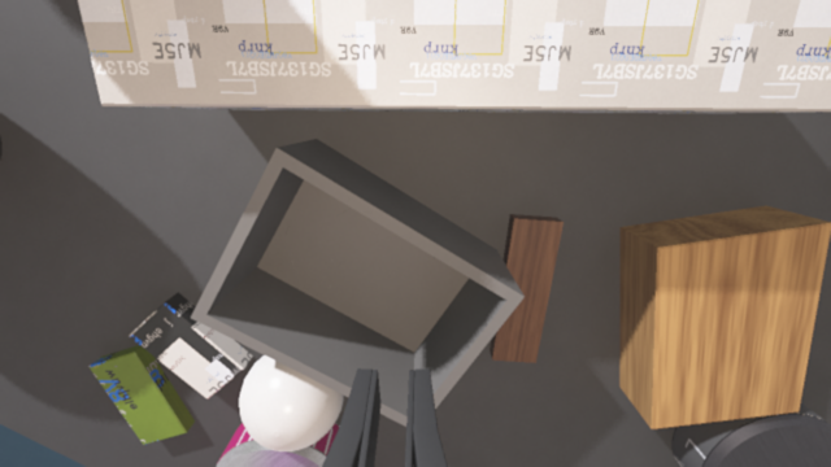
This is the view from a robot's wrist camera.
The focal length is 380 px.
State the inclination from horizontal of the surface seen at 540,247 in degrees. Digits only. 0
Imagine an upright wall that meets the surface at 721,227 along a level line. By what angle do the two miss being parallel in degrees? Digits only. 0
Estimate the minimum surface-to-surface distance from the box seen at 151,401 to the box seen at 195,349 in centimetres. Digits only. 1.0
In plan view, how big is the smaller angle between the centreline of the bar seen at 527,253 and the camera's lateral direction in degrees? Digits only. 86
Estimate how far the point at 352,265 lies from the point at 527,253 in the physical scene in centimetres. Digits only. 9.9
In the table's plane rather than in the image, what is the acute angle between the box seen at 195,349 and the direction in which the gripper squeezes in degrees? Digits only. 49
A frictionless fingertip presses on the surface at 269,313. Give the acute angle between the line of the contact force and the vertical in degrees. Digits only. 90
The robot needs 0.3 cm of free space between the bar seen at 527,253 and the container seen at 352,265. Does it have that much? Yep.
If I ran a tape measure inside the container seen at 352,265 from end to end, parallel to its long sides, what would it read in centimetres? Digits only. 10.8
